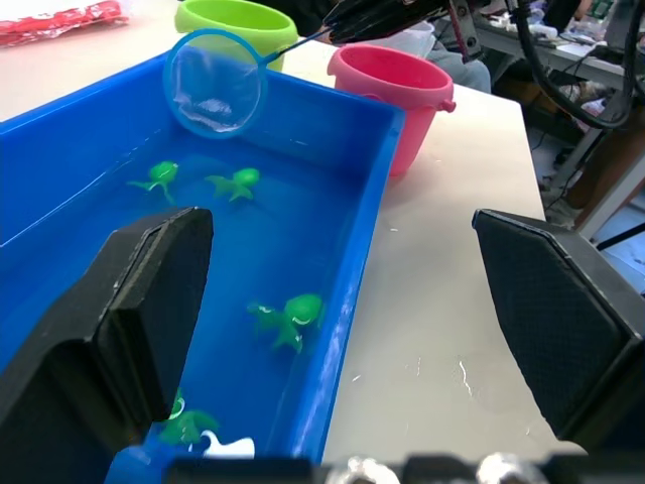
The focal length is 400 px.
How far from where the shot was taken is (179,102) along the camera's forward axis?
29.2cm

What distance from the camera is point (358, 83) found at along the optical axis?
301 millimetres

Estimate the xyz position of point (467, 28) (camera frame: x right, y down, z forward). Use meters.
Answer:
(0.104, -0.151, 0.280)

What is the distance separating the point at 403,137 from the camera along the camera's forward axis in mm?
341

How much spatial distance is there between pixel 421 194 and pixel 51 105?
29.6 cm

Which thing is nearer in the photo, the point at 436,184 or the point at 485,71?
the point at 436,184

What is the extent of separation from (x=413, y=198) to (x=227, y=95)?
7.39 inches

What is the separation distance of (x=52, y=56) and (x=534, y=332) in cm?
55.7

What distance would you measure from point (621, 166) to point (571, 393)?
1.499 meters

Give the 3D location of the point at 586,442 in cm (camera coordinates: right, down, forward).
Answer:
(4.4, 3.3, 6.4)

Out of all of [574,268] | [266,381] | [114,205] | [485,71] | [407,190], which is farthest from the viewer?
[485,71]

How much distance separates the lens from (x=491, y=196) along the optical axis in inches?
15.91

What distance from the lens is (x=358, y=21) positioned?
0.988ft

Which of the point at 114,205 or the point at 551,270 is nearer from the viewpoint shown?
the point at 551,270

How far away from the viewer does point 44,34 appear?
0.473 m

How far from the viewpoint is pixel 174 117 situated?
31.2cm

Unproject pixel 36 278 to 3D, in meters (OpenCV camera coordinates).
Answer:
(-0.150, 0.020, 0.207)

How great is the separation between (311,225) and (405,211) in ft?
0.349

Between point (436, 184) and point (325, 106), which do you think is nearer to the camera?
point (325, 106)

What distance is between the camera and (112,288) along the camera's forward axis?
59mm

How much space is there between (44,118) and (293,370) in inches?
7.22

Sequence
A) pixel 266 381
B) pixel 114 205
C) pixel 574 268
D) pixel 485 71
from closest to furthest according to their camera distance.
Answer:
pixel 574 268 < pixel 266 381 < pixel 114 205 < pixel 485 71

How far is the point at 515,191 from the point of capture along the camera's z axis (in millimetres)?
420
